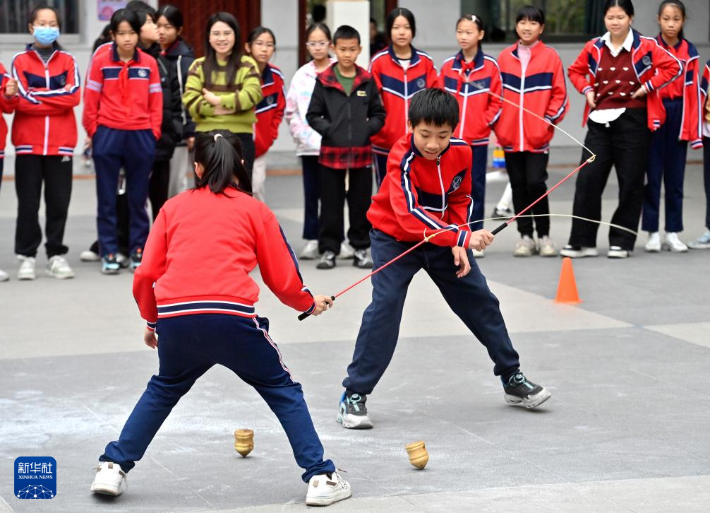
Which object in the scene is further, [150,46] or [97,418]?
[150,46]

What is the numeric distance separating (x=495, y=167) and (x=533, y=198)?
36.2ft

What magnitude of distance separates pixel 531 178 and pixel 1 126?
452cm

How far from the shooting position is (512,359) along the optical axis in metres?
10.8

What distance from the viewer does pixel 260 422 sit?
10321 mm

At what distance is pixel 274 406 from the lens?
8461 mm

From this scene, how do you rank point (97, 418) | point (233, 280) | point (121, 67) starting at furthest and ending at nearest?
point (121, 67) → point (97, 418) → point (233, 280)

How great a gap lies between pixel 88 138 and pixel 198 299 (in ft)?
33.1

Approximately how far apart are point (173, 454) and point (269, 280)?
1.32 meters

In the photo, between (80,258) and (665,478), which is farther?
(80,258)

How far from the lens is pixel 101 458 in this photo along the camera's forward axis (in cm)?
849

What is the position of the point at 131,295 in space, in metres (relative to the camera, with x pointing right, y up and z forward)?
(-1.58, -0.27, 15.99)

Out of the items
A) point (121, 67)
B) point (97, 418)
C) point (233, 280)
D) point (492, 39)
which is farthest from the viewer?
point (492, 39)

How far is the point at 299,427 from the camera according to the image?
27.4 feet

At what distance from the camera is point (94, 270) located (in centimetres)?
1807

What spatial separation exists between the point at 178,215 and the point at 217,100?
344 inches

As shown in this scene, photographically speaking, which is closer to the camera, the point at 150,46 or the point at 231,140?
the point at 231,140

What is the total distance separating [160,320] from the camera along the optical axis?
8241 millimetres

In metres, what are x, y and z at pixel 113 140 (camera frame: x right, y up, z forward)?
(-1.82, 0.88, 17.11)

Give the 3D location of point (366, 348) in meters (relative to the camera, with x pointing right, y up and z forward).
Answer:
(0.05, -0.43, 10.43)

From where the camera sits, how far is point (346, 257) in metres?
19.0

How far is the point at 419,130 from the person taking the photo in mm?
9959

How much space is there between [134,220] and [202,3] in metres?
15.6
